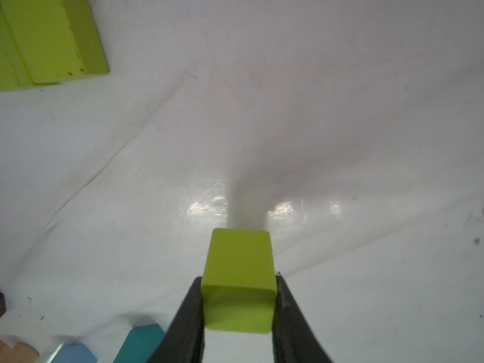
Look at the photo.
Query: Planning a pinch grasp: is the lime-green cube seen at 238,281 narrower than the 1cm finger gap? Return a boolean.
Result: False
